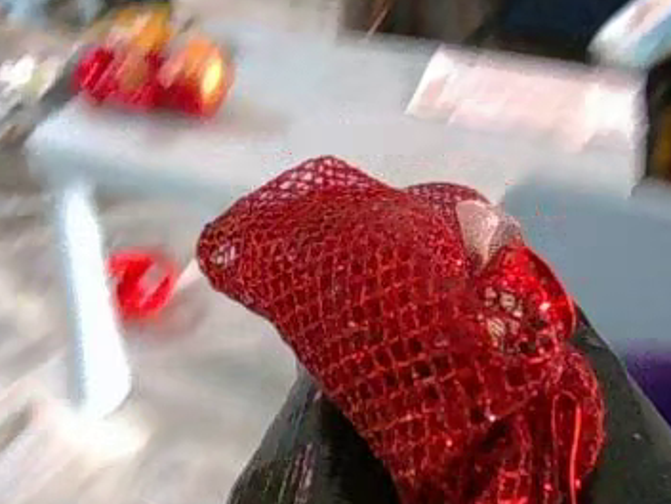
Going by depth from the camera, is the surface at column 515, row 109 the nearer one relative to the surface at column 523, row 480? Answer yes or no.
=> no
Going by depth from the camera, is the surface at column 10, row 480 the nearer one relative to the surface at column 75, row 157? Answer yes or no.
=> no
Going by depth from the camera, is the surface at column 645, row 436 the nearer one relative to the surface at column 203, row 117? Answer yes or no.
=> yes
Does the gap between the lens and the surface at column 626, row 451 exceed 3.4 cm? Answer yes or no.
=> yes
